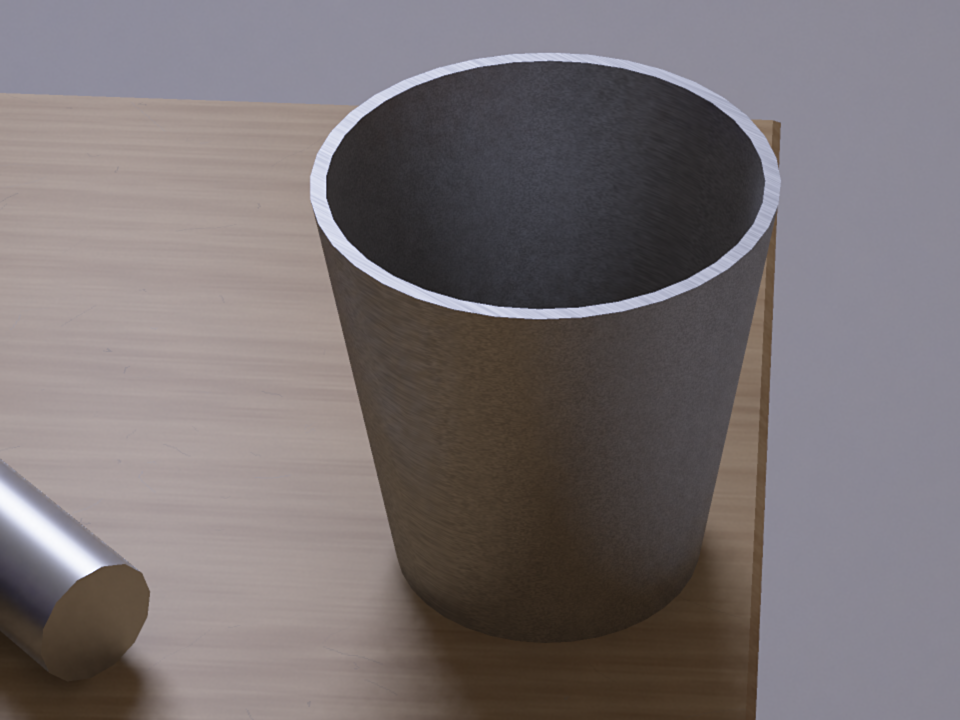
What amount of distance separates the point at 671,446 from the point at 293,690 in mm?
92

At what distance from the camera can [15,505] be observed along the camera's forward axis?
2.331ft

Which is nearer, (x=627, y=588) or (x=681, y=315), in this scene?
(x=681, y=315)

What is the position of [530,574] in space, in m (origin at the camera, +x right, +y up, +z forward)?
(0.010, -0.043, 0.699)

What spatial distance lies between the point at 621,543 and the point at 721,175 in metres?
0.077

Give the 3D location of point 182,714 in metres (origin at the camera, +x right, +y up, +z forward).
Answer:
(-0.059, -0.070, 0.699)

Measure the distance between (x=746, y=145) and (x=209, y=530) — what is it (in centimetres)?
14.4

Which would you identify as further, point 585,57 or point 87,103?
point 87,103

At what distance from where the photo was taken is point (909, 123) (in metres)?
2.494

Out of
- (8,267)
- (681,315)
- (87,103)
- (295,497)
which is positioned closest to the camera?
(681,315)

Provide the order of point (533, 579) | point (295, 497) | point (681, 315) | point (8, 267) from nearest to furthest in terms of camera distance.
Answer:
point (681, 315), point (533, 579), point (295, 497), point (8, 267)

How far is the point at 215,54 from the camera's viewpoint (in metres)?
2.584

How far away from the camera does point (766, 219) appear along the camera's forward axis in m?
0.672

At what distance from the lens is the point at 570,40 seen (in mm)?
2590

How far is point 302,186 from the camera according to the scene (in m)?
0.846

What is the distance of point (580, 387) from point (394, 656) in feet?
0.272

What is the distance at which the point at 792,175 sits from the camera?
2445mm

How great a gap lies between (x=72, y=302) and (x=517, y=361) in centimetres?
18.5

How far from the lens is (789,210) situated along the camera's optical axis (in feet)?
7.912

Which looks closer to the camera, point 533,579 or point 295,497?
point 533,579

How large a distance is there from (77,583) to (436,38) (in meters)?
1.925

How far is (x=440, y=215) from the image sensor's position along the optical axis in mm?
727

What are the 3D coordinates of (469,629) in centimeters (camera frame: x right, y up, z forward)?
(-0.2, -5.5, 71.8)
